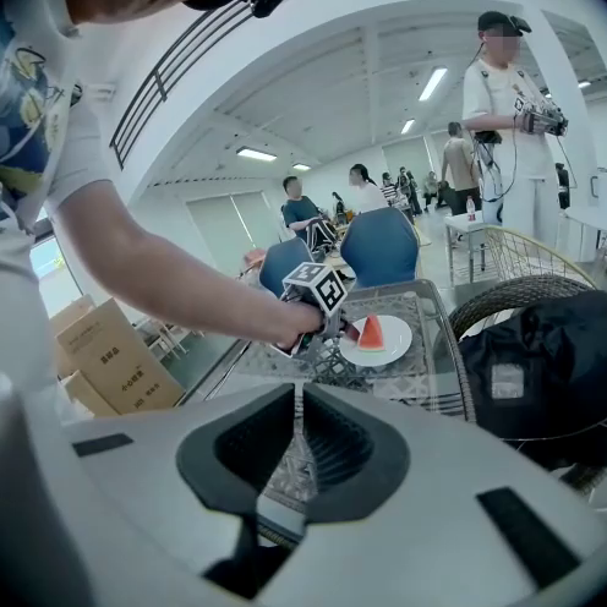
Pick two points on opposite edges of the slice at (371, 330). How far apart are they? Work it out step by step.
True size ≈ 7.4 cm
Endpoints: (371, 315), (371, 350)
Size in pixels = 350 − 315 = 35 px
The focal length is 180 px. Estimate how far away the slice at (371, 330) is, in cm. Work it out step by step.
Depth = focal length × true size ÷ size in pixels = 180 × 7.4 ÷ 35 = 38.1 cm
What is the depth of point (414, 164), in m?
4.754
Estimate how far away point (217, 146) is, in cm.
249.5
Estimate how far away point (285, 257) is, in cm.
120.7
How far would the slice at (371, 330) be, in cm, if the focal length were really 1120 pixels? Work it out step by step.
Depth = focal length × true size ÷ size in pixels = 1120 × 7.4 ÷ 35 = 236.8 cm
